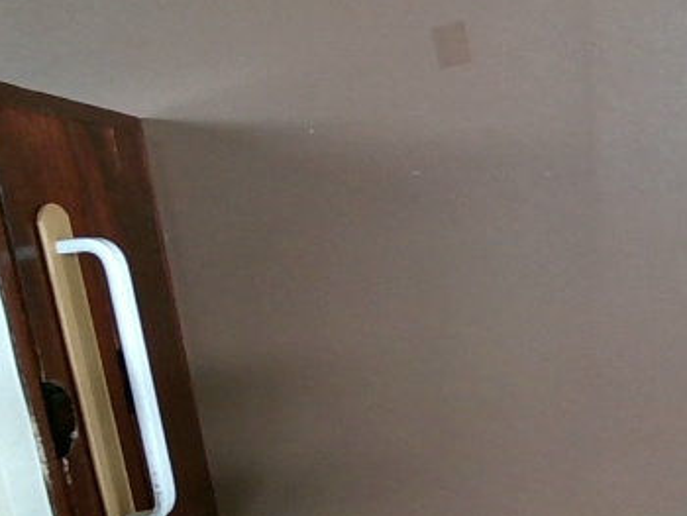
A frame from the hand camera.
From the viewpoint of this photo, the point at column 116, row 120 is 0.55 meters away.
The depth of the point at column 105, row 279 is 0.47 meters.
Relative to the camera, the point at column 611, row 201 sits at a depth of 0.54 meters.
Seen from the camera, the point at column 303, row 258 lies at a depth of 0.58 meters.
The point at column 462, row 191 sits 0.56 meters from the camera.
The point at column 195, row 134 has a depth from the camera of 0.58 meters.
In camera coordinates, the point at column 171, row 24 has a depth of 0.57 meters.
